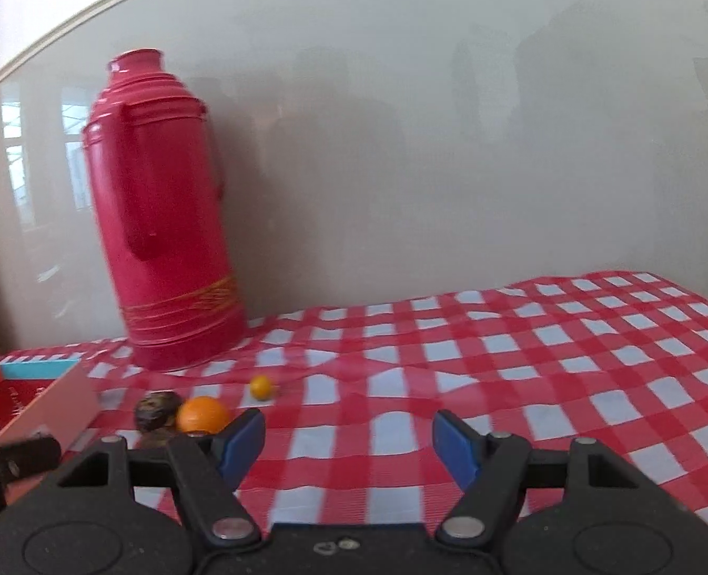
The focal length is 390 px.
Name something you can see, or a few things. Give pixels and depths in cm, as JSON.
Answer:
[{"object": "small yellow fruit", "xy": [261, 387], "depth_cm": 30.6}, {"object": "dark fruit", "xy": [157, 410], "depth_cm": 27.2}]

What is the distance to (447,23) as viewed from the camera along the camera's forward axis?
0.414 metres

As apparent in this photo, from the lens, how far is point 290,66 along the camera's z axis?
44.2cm

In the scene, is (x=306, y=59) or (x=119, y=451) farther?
(x=306, y=59)

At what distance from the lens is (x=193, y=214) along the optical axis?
0.379 metres

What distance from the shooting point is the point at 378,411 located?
27.2cm

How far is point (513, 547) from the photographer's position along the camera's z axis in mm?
46

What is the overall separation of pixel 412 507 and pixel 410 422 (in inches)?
2.78

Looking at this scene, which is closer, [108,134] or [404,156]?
[108,134]

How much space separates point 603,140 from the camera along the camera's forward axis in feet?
1.445

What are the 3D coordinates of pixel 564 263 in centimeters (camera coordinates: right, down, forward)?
(29.3, -3.9, 49.1)

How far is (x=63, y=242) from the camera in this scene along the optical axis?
51.7 centimetres

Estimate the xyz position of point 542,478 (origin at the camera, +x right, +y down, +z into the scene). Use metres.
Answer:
(0.046, 0.046, 0.079)

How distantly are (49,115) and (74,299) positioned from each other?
0.325 metres

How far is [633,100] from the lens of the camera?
417 mm

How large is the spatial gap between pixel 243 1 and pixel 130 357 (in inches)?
19.52

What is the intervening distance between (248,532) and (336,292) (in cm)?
46.9

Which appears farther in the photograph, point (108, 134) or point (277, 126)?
point (277, 126)
